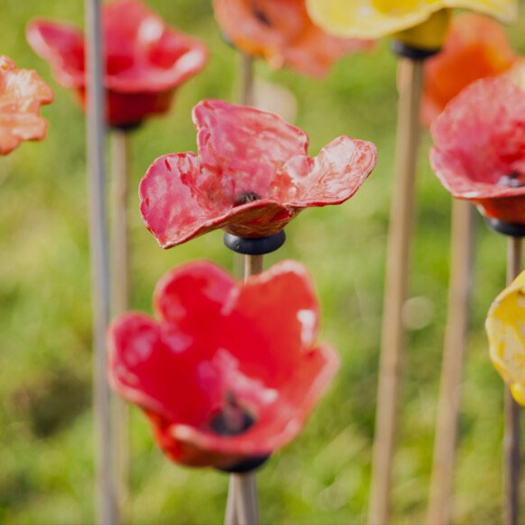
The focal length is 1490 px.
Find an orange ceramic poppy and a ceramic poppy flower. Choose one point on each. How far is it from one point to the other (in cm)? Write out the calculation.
Orange ceramic poppy: at (486, 60), depth ~ 82.6 cm
Ceramic poppy flower: at (247, 176), depth ~ 60.0 cm
Gap across the image ~ 15.3 cm
Depth gap = 82.6 - 60.0 = 22.6 cm
Straight-line distance = sqrt(gap across the image**2 + depth gap**2) = sqrt(15.3**2 + 22.6**2) = 27.3 cm
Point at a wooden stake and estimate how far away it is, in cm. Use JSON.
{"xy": [121, 294], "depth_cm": 83.4}
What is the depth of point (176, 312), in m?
0.567
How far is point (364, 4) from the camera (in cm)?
70.8
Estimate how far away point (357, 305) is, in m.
1.065
